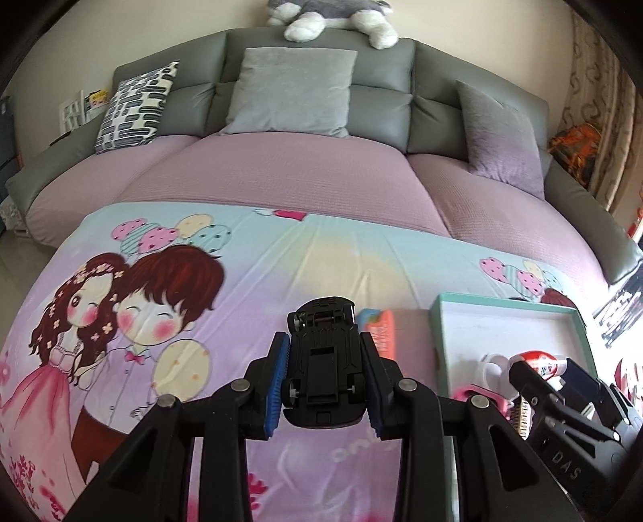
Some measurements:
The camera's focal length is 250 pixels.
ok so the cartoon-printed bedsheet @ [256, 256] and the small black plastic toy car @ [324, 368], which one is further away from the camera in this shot The cartoon-printed bedsheet.
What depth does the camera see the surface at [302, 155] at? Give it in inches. About 20.8 in.
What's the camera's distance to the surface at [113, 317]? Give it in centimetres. About 20.6 cm.
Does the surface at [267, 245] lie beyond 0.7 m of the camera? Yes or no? No.
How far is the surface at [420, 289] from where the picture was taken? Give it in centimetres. About 27.9 cm.
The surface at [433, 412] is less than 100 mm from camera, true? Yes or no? Yes.
